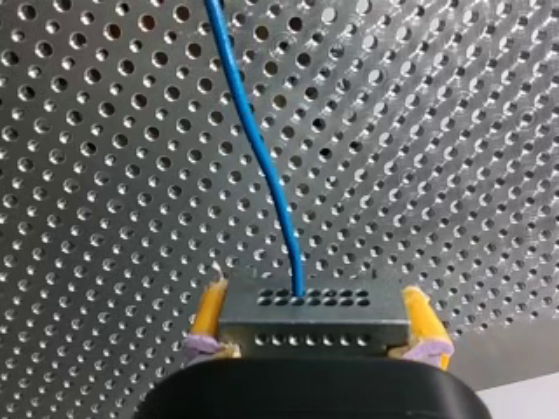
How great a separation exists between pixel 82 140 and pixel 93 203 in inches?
1.62

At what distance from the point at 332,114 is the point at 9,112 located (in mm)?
187

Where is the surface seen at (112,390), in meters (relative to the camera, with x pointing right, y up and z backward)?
(-0.127, -0.138, -0.406)

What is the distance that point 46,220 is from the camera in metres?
0.34

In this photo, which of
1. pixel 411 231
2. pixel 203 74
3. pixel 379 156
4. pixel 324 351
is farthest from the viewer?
pixel 411 231

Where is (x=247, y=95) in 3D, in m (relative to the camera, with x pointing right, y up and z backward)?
(-0.019, 0.067, -0.314)

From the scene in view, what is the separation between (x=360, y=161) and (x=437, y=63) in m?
0.07

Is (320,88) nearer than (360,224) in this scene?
Yes

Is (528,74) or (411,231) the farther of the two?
(411,231)

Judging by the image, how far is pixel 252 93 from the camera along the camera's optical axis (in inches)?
12.34

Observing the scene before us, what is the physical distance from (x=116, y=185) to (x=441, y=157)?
20.6 cm

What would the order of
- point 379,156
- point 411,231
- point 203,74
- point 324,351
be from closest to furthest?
point 324,351
point 203,74
point 379,156
point 411,231

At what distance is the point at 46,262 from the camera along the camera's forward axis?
1.169ft

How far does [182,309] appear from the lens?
37.7 centimetres

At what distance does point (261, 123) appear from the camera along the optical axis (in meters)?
0.32

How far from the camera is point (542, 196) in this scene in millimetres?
349

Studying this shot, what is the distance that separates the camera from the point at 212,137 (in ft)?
1.06

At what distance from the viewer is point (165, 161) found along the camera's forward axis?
13.17 inches

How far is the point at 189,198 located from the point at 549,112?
233 mm

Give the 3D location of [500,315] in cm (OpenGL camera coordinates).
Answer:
(16.8, -8.0, -39.1)

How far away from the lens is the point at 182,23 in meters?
0.30

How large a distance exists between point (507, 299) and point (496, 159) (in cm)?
11.7

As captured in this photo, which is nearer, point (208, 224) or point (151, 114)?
point (151, 114)
